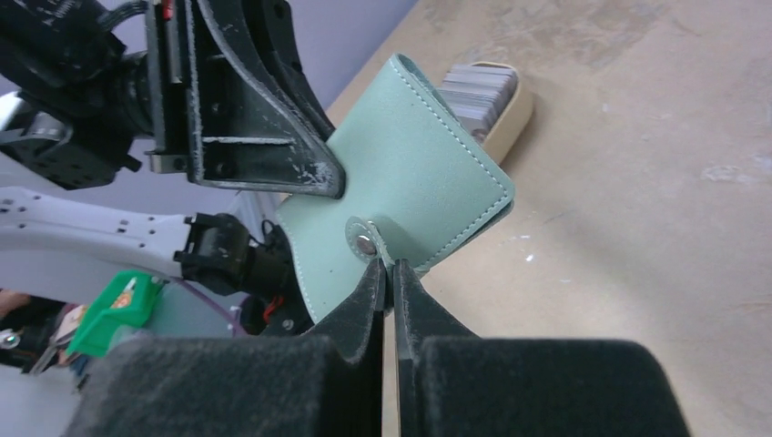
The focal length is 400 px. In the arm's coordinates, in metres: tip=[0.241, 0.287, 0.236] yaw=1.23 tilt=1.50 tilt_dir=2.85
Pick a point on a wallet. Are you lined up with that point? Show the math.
Wallet: pixel (430, 190)
Where the gripper would land if lowered straight down: (579, 372)
Offset right in the picture ~ 0.023 m (measured in the arm's xy plane; from this camera angle, the point appears left of the landing spot)
Offset up in the picture ~ 0.022 m
Picture right, in the arm's axes = (cos(yaw), sin(yaw)) = (cos(1.23), sin(1.23)) = (0.334, 0.942)
Picture up, in the arm's axes = (-sin(yaw), cos(yaw)) = (-0.942, 0.334)
Move = offset right * picture right + offset up * picture up = 0.023 * (0.334, 0.942) + 0.022 * (-0.942, 0.334) = (-0.013, 0.029) m
New position = tip + move = (0.241, 0.287) + (-0.013, 0.029) = (0.228, 0.316) m
Distance to move = sqrt((-0.013)**2 + 0.029**2) = 0.032 m
Lined up (within 0.02 m)? 0.032 >= 0.02, so no
